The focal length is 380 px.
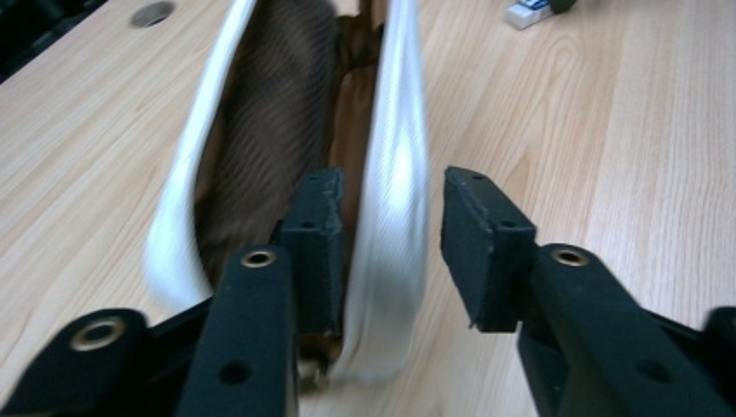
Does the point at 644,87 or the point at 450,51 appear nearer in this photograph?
the point at 644,87

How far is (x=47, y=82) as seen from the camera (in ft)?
1.148

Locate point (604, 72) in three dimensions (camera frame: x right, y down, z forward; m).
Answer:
(0.157, -0.089, 0.246)

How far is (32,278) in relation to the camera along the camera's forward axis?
0.226 m

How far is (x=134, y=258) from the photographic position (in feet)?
0.730

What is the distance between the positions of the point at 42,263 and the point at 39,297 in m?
0.025

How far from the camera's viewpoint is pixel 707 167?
0.196 m

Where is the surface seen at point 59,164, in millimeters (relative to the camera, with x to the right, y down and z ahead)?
(-232, -33, 282)

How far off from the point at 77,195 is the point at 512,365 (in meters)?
0.293

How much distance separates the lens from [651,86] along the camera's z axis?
23.2 cm

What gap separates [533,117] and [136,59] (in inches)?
13.68

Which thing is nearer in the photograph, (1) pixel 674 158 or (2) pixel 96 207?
(1) pixel 674 158

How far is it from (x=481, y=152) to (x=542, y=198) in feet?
0.149

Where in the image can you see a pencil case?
(394, 174)

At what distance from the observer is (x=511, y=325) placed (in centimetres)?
8.6

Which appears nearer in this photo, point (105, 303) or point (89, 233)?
point (105, 303)

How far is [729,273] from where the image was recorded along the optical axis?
0.546 ft

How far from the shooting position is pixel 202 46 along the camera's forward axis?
1.120 ft
